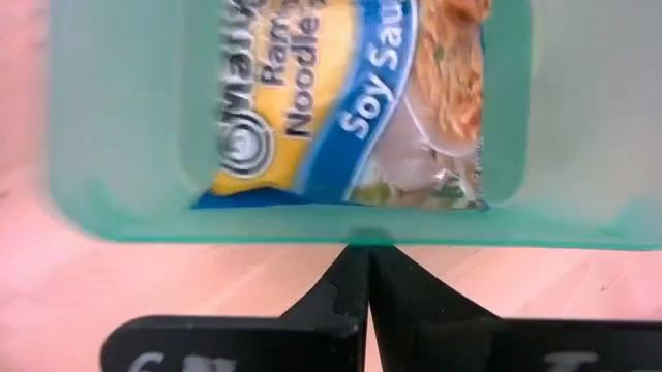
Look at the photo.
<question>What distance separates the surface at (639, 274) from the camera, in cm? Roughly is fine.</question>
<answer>16</answer>
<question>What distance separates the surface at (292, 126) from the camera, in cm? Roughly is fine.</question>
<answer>11</answer>
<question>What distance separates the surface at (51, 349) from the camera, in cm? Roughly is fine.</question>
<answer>13</answer>
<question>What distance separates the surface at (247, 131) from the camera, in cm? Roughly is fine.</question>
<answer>11</answer>
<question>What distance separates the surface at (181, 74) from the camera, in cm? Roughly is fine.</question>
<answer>13</answer>
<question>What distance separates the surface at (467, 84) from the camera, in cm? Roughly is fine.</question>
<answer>11</answer>
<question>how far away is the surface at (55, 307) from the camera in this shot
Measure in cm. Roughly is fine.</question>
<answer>13</answer>
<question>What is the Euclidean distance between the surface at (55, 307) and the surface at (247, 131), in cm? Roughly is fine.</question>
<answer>10</answer>
